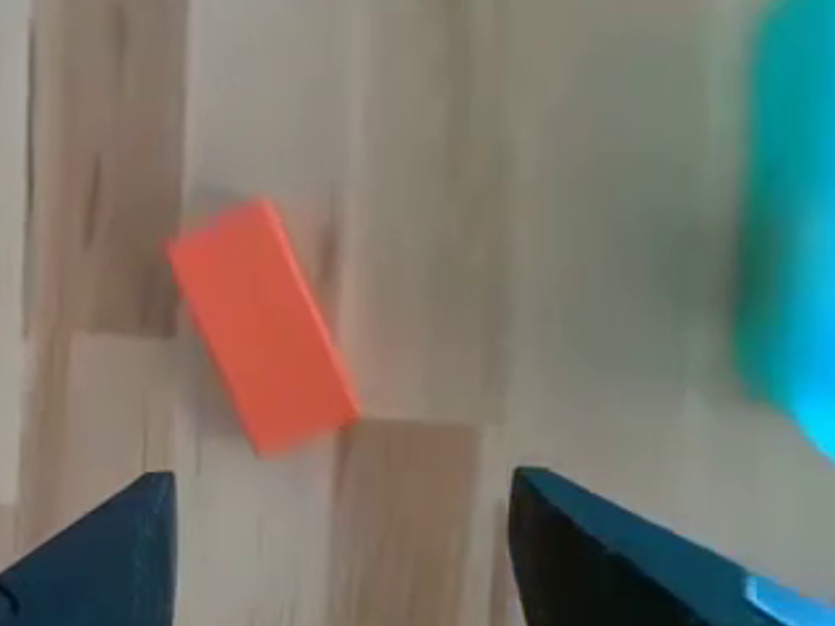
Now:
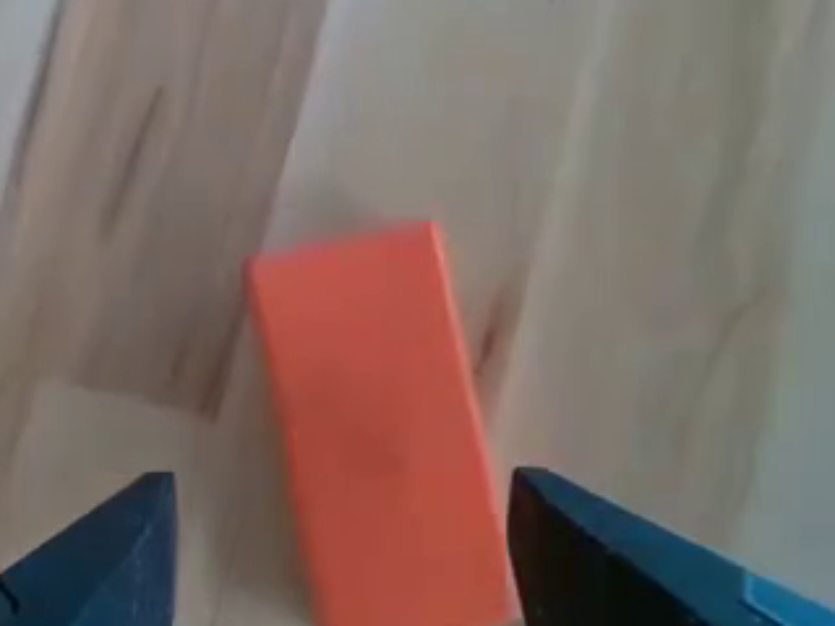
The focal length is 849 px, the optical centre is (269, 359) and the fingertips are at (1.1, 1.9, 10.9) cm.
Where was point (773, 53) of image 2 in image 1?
[470, 33]
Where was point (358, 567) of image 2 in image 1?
[261, 404]
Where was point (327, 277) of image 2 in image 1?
[209, 248]
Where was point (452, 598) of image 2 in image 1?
[319, 409]
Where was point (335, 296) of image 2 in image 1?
[216, 257]
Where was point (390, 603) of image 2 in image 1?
[283, 420]
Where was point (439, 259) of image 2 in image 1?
[276, 228]
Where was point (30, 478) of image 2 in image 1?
[78, 395]
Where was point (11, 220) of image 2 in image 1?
[33, 252]
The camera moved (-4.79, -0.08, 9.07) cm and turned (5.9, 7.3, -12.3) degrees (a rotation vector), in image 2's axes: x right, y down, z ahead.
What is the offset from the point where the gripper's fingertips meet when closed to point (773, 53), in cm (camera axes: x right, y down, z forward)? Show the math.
Match in image 1: (470, 33)
Lens distortion: small
With the camera's turn undone = (470, 33) rotated by (-5.9, -7.3, 12.3) degrees = (407, 172)
Shift in x = 407 - 773 = -366 px
Pixels from centre = 407 - 269 = 138 px
Depth = (focal length × move right - pixels from centre × move ahead) / shift = (849 × (-4.79) - 138 × 9.07) / (-366) = (-4066.71 - 1251.66) / (-366) = -5318.37 / (-366) = 14.5 cm
Right of the camera = (x - centre x) × depth / focal length = (773 - 269) × 14.5 / 849 = 8.6 cm
Down from the camera = (y - centre y) × depth / focal length = (53 - 359) × 14.5 / 849 = -5.2 cm
From the fingertips = (right, down, depth) - fingertips = (8.6, -5.2, 14.5) - (1.1, 1.9, 10.9) = (7.5, -7.1, 3.6) cm
Between the fingers? no
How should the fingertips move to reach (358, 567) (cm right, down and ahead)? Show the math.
Match in image 1: (261, 404)
Lens distortion: small
With the camera's turn undone = (261, 404) rotated by (-5.9, -7.3, 12.3) degrees = (133, 478)
Shift in x = 133 - 358 = -225 px
Pixels from centre = 133 - 269 = -136 px
Depth = (focal length × move right - pixels from centre × move ahead) / shift = (849 × (-4.79) - (-136) × 9.07) / (-225) = (-4066.71 - (-1233.52)) / (-225) = -2833.19 / (-225) = 12.6 cm
Right of the camera = (x - centre x) × depth / focal length = (358 - 269) × 12.6 / 849 = 1.3 cm
Down from the camera = (y - centre y) × depth / focal length = (567 - 359) × 12.6 / 849 = 3.1 cm
From the fingertips = (right, down, depth) - fingertips = (1.3, 3.1, 12.6) - (1.1, 1.9, 10.9) = (0.2, 1.2, 1.7) cm
Between the fingers? maybe
